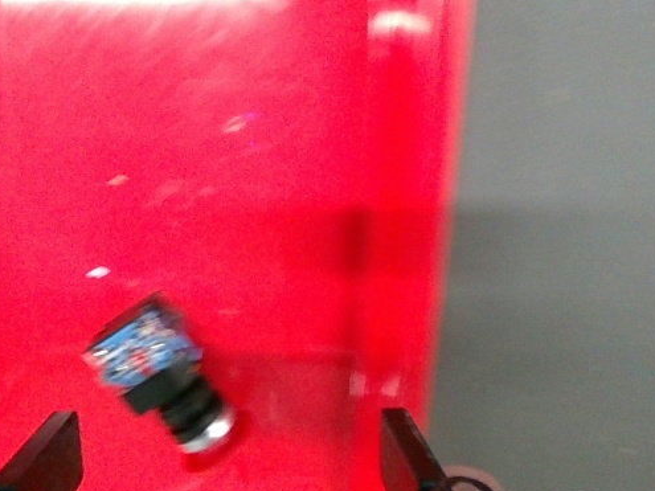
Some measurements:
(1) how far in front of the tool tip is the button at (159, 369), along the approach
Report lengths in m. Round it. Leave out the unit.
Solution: 0.05
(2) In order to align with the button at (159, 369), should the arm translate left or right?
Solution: left
